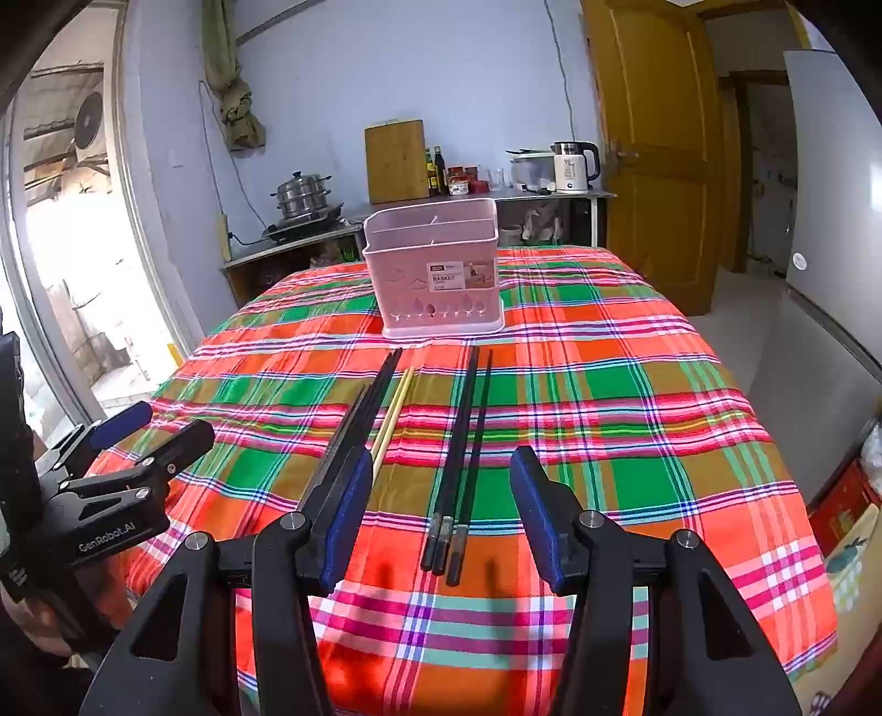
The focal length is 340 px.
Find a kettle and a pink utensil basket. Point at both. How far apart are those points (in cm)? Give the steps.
Kettle: at (571, 162), depth ≈ 115.3 cm
Pink utensil basket: at (430, 257), depth ≈ 34.3 cm
Difference in the image plane ≈ 94.1 cm
Depth difference = 115.3 - 34.3 = 81.0 cm
Straight-line distance = √(difference in the image plane² + depth difference²) = √(94.1² + 81.0²) = 124.2 cm
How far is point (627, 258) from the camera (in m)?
1.481
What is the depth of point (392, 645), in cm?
13.4
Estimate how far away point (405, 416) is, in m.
0.290
